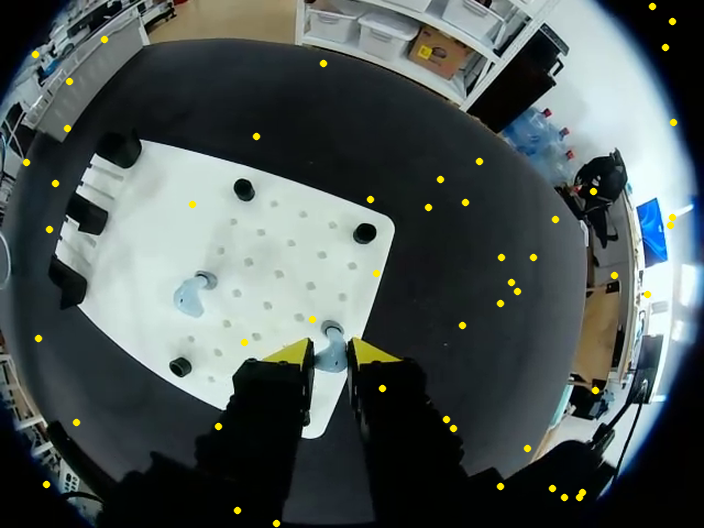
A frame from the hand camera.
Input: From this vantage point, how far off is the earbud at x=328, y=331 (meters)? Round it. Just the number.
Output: 0.12
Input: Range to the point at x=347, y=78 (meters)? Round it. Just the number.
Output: 0.18
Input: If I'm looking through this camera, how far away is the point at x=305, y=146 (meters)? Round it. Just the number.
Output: 0.16
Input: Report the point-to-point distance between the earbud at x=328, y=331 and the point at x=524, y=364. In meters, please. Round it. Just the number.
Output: 0.21
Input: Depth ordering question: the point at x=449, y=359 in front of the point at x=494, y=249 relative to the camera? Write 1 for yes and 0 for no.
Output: 1
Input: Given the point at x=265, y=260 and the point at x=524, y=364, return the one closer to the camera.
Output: point at x=265, y=260
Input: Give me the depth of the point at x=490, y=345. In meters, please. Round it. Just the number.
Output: 0.16
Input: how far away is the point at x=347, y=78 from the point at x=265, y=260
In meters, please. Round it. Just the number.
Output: 0.19
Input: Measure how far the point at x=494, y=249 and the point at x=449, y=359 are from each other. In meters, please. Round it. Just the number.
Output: 0.10
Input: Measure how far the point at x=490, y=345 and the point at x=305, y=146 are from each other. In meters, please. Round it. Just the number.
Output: 0.22
